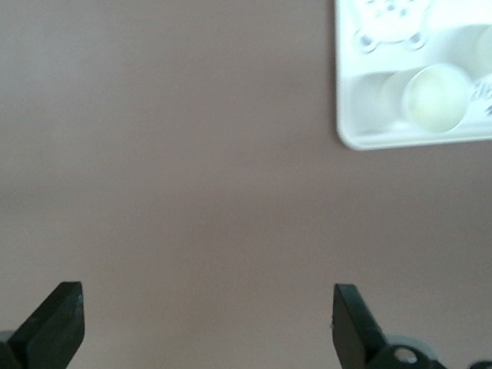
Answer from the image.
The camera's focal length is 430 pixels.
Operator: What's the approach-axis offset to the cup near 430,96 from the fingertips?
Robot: 31.3 cm
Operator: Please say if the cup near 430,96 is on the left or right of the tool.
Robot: right
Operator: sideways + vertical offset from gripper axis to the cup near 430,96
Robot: right by 22.6 cm / up by 9.0 cm
